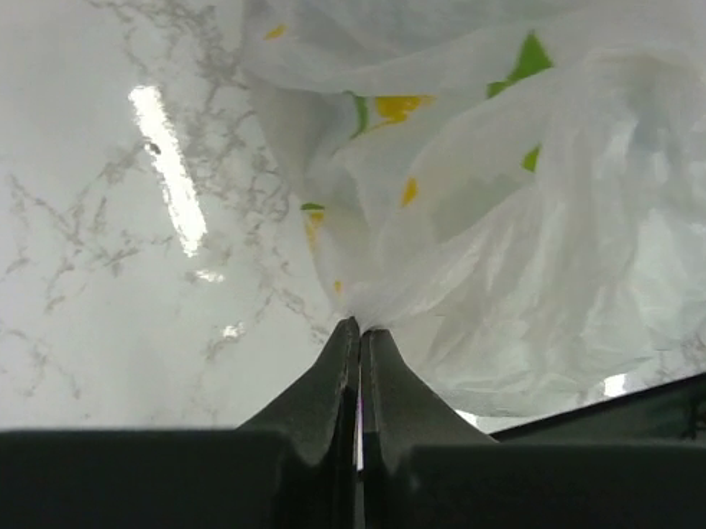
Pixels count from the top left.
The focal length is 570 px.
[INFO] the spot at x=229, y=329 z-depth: 406 millimeters
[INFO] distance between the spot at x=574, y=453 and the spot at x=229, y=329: 388 millimeters
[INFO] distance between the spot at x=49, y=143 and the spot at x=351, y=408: 321 millimeters
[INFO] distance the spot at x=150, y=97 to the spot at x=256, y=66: 66 millimeters
